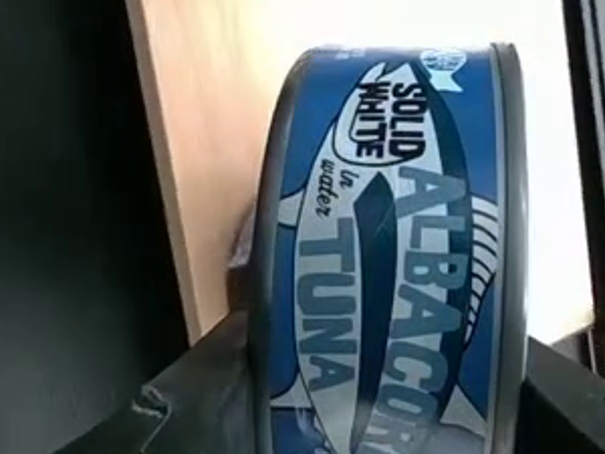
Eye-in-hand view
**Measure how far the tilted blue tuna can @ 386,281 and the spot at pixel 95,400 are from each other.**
17.5 cm

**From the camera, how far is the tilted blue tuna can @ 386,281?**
7.9 cm

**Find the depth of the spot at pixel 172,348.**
24.1 cm

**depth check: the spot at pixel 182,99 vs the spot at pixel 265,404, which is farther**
the spot at pixel 182,99

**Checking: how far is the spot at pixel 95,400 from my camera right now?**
22.5 cm

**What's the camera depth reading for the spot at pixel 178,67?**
19.2 cm

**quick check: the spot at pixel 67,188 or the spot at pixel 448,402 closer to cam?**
the spot at pixel 448,402

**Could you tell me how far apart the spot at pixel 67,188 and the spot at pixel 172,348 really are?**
6.8 cm

